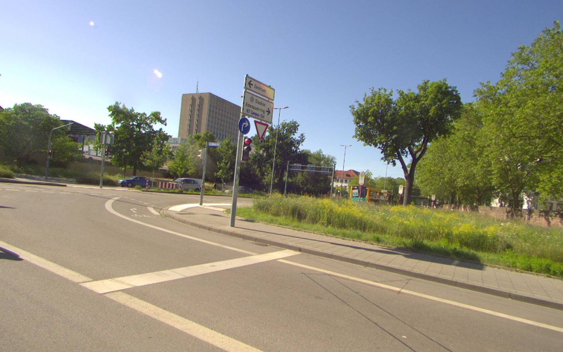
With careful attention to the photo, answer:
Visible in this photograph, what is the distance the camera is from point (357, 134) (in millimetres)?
26807

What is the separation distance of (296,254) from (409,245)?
4.44 meters

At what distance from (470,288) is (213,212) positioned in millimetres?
11542

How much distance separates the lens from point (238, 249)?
867cm

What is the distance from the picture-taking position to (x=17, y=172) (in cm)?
3902

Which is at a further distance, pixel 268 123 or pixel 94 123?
pixel 94 123

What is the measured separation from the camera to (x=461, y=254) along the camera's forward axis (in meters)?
10.5

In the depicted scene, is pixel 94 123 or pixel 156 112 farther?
pixel 156 112

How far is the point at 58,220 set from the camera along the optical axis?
30.6ft

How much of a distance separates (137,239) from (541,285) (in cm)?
987

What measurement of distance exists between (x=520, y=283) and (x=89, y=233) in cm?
1050

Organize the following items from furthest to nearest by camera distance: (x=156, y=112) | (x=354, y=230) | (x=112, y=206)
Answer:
1. (x=156, y=112)
2. (x=112, y=206)
3. (x=354, y=230)

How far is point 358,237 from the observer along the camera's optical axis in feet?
39.6

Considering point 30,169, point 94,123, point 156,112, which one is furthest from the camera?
point 156,112

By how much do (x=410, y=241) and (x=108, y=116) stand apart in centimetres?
5095

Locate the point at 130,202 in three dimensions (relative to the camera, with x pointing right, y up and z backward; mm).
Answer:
(-7721, -1317, -16935)

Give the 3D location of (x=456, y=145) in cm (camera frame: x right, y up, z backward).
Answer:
(1985, 332, -3920)

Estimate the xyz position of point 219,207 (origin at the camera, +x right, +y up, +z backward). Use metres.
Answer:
(-3.51, -1.74, -18.87)

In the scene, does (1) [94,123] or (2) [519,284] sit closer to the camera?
(2) [519,284]

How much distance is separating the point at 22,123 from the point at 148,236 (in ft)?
125

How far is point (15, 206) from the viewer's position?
36.2 feet

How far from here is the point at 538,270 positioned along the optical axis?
9380 millimetres

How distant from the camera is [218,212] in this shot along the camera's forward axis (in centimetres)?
1667
